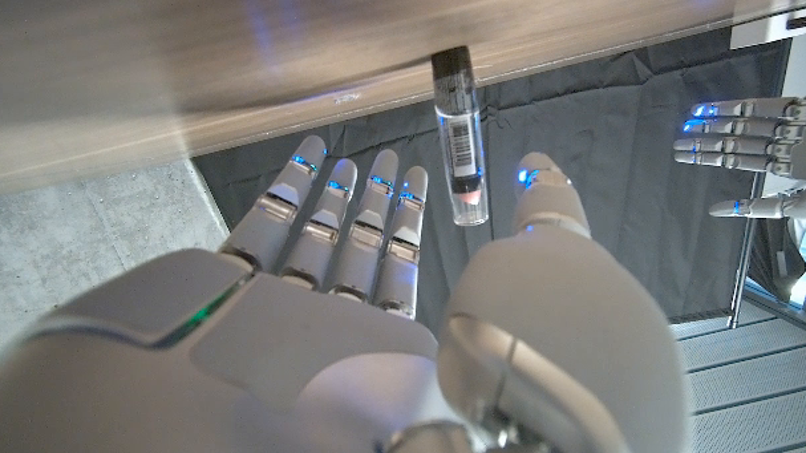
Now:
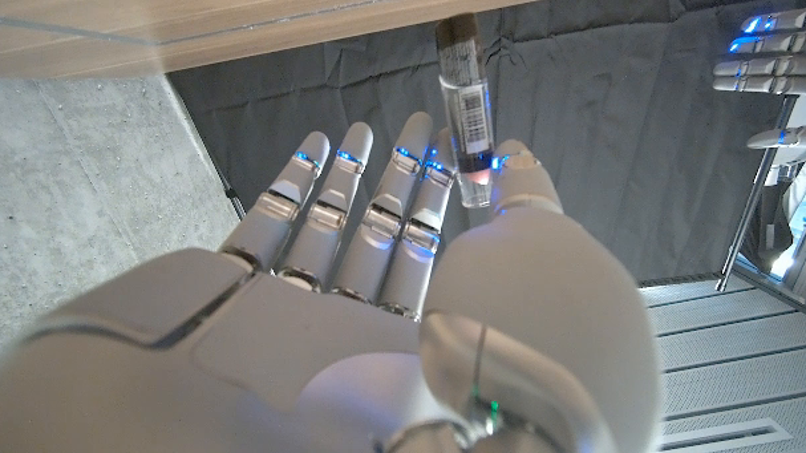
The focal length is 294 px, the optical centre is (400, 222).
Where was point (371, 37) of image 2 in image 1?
[370, 115]
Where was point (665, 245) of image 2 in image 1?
[669, 283]
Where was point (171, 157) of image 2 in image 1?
[192, 229]
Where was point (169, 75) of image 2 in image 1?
[193, 159]
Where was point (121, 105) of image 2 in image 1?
[150, 189]
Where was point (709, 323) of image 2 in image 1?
[728, 361]
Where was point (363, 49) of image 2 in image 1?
[364, 125]
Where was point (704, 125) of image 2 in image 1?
[688, 170]
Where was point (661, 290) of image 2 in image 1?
[673, 328]
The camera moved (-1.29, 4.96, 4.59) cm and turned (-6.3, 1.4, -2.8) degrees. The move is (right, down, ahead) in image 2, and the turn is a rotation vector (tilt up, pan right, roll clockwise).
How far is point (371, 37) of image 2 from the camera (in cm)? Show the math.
In image 1: (370, 115)
Lens distortion: small, but non-square pixels can throw off triangulation
Estimated depth ≈ 65.8 cm
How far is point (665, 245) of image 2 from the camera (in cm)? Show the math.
In image 1: (669, 283)
Lens distortion: small
Without the rotation = (669, 283) rotated by (6.3, -1.4, 2.8) degrees = (649, 261)
Disparity in x = 649 − 665 = -16 px
Pixels from centre = 649 − 400 = 249 px
Depth = (focal length × move right − pixels from centre × move ahead) / disparity = (294 × (-1.29) − 249 × 4.59) / (-16) = (-379.26 − 1142.91) / (-16) = -1522.17 / (-16) = 95.1 cm
